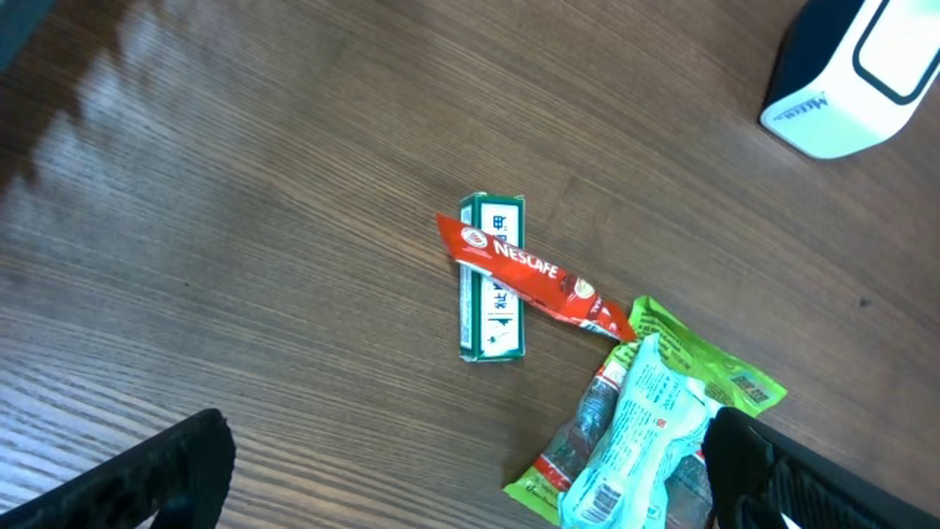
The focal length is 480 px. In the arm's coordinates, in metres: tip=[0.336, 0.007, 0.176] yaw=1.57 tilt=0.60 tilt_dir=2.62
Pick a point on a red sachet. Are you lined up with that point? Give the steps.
Red sachet: pixel (547, 285)
Where the gripper would land, going straight down: (362, 341)
Gap right in the picture ≈ 0.103 m
Gap up in the picture ≈ 0.033 m
Picture right, in the arm's axes = (cos(yaw), sin(yaw)) = (cos(1.57), sin(1.57)) = (0.001, 1.000)
Picture up, in the arm's axes = (-sin(yaw), cos(yaw)) = (-1.000, 0.001)
Move = gap right · picture right + gap up · picture up = 0.103 · (0.001, 1.000) + 0.033 · (-1.000, 0.001) = (-0.033, 0.103) m
Goal = tip + move = (0.336, 0.007) + (-0.033, 0.103) = (0.303, 0.110) m
Distance to move = √((-0.033)² + 0.103²) = 0.108 m
Lined up (within 0.02 m)? 0.108 ≥ 0.02, so no
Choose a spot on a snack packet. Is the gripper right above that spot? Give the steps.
Snack packet: pixel (742, 388)
Where the gripper would land, going straight down: (362, 341)
Gap right in the picture ≈ 0.266 m
Gap up in the picture ≈ -0.038 m
Picture right, in the arm's axes = (cos(yaw), sin(yaw)) = (cos(1.57), sin(1.57)) = (0.001, 1.000)
Picture up, in the arm's axes = (-sin(yaw), cos(yaw)) = (-1.000, 0.001)
Move = gap right · picture right + gap up · picture up = 0.266 · (0.001, 1.000) + (-0.038) · (-1.000, 0.001) = (0.038, 0.266) m
Goal = tip + move = (0.336, 0.007) + (0.038, 0.266) = (0.374, 0.273) m
Distance to move = √(0.038² + 0.266²) = 0.269 m
Lined up (within 0.02 m)? 0.269 ≥ 0.02, so no
